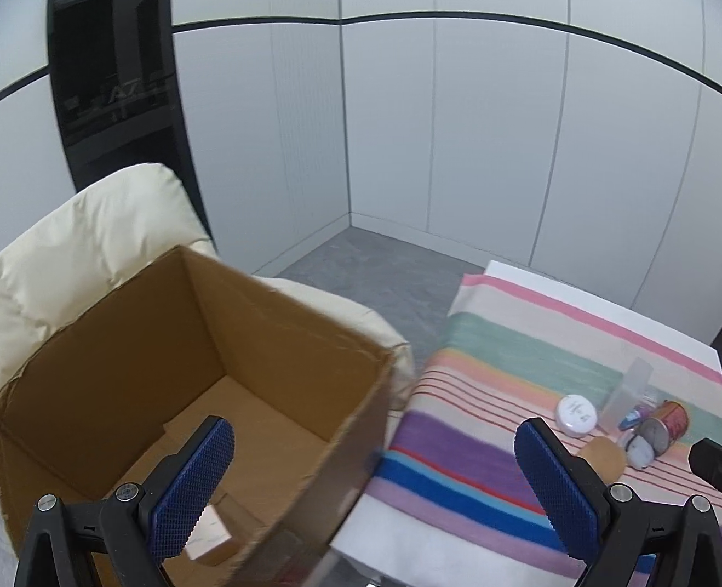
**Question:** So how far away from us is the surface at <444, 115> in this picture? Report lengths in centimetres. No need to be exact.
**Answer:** ~112cm

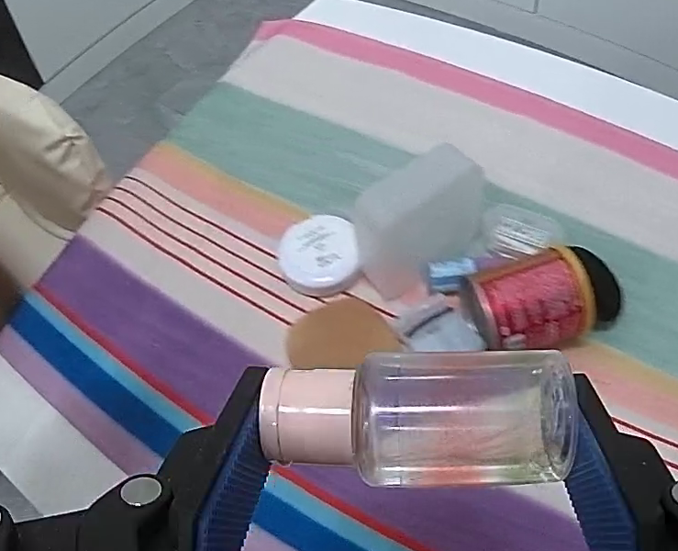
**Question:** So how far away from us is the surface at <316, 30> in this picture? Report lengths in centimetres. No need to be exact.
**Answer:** ~53cm

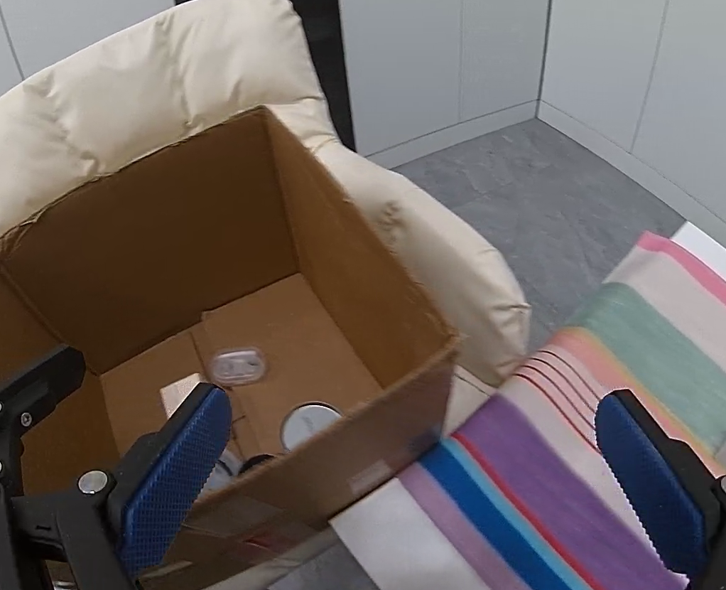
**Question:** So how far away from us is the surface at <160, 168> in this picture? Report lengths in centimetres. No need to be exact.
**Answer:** ~33cm

